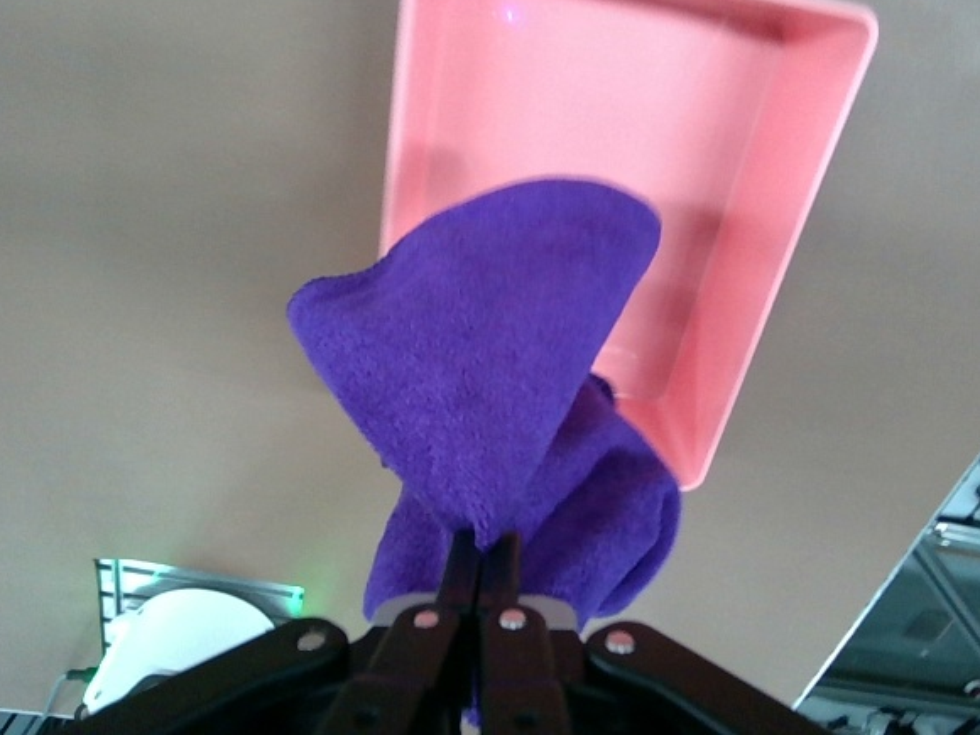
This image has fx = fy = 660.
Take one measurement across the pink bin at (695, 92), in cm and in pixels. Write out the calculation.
Physical span ~ 25.1 cm
Opposite edges: (394, 98), (790, 254)
Apparent span = sqrt((790 - 394)**2 + (254 - 98)**2) = 426 px
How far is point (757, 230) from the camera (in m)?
0.437
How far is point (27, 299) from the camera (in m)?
0.497
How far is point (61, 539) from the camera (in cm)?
61.3
